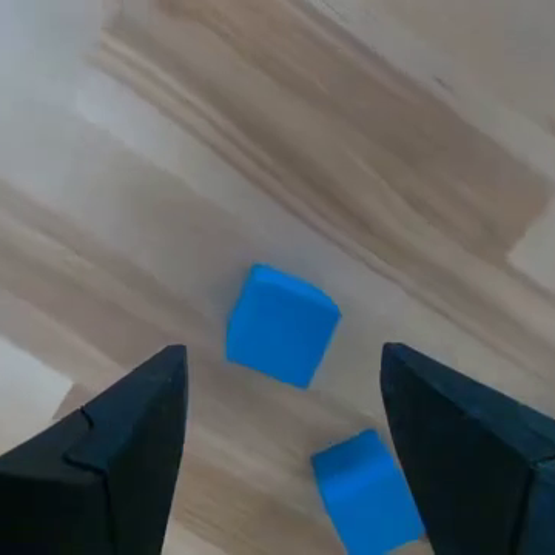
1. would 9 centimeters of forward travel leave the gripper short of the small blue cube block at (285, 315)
no
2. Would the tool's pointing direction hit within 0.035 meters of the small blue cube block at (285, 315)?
yes
